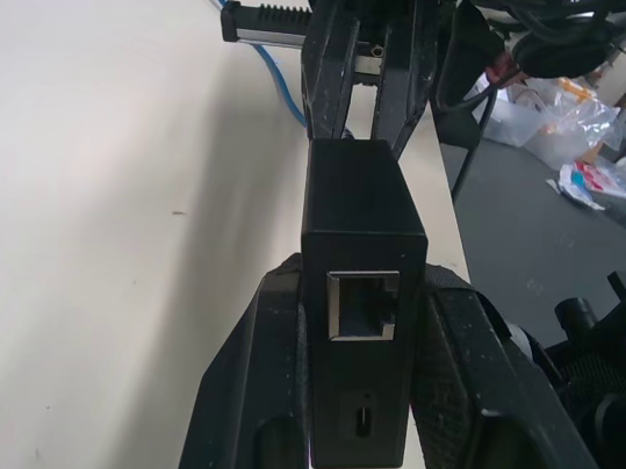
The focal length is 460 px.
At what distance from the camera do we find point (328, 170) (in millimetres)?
92

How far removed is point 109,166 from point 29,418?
131 millimetres

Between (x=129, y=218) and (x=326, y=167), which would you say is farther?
(x=129, y=218)

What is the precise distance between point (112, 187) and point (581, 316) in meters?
0.55

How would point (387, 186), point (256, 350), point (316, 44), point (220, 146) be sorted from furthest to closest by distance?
point (220, 146)
point (316, 44)
point (387, 186)
point (256, 350)

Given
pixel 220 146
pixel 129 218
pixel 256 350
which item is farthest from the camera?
pixel 220 146

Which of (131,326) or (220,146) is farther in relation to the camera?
(220,146)

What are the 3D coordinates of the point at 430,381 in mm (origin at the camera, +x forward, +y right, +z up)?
(73, 19, -23)

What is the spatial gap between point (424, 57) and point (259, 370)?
0.367ft

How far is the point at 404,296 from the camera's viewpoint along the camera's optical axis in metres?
0.07

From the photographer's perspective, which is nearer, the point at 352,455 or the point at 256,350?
the point at 256,350

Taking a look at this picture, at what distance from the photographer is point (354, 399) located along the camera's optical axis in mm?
82

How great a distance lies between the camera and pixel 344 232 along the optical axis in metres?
0.07

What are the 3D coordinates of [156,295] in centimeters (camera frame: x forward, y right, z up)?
(18.7, -6.4, -2.5)

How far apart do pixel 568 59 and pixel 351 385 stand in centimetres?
27.4

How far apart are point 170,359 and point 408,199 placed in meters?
0.12

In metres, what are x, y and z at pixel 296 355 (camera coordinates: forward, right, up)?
(0.065, -0.002, -0.017)

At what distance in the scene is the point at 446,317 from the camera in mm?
70

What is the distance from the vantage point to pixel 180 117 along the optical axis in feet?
0.94

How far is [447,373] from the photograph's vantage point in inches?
2.57

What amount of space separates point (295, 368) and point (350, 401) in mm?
24

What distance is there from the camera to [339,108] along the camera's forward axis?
0.440 feet

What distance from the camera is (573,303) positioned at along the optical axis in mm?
564
